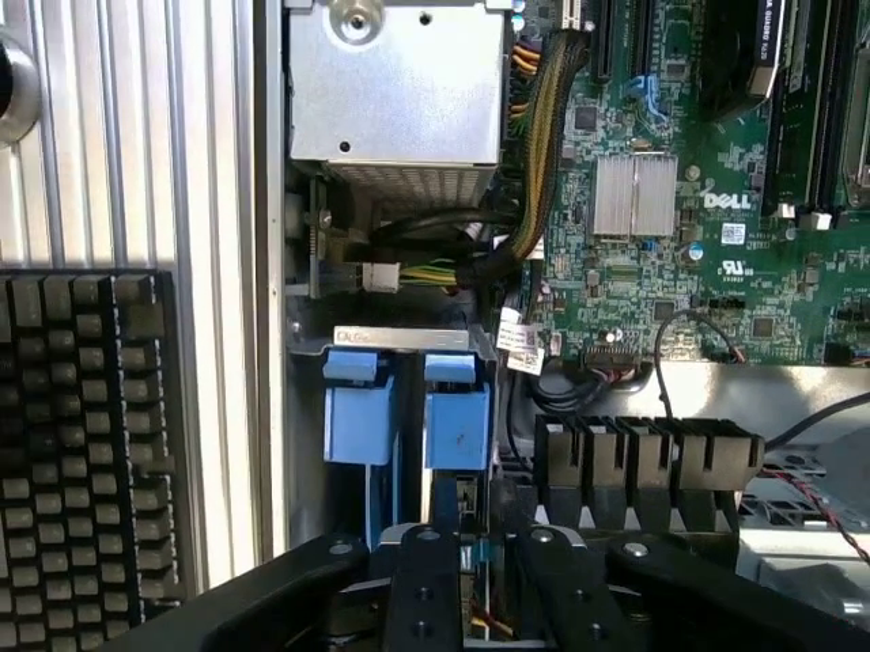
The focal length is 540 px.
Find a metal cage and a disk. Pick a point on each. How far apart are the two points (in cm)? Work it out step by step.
Metal cage: at (394, 80), depth ≈ 15.7 cm
Disk: at (457, 414), depth ≈ 18.0 cm
Difference across the image ≈ 10.4 cm
Depth difference = 18.0 - 15.7 = 2.3 cm
Total distance = sqrt(difference across the image^2 + depth difference^2) = sqrt(10.4^2 + 2.3^2) = 10.7 cm
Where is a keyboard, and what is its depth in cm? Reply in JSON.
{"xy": [82, 448], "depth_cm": 32.0}
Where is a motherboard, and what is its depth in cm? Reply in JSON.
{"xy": [680, 231], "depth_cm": 30.4}
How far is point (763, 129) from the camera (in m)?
0.296
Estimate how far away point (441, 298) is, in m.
0.266
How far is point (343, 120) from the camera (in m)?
0.159
